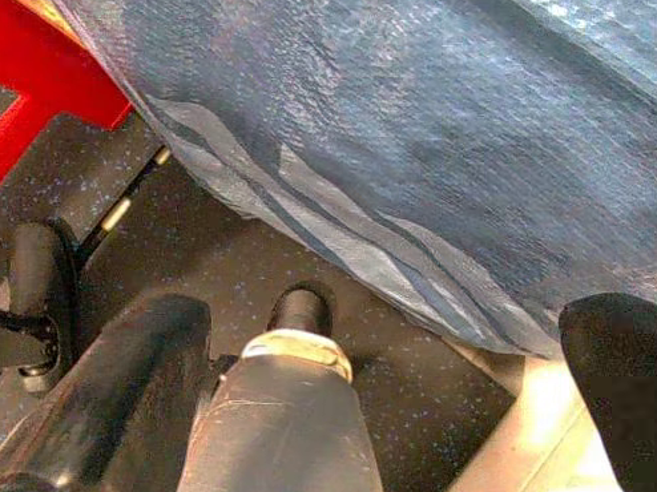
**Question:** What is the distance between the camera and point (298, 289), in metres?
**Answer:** roughly 0.596 m

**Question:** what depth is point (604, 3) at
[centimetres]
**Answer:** roughly 9.4 cm

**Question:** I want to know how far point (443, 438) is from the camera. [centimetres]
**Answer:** roughly 61.5 cm

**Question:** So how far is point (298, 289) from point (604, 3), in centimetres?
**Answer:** roughly 51.7 cm

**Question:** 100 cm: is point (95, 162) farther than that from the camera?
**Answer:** no

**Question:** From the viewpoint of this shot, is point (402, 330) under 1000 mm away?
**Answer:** yes

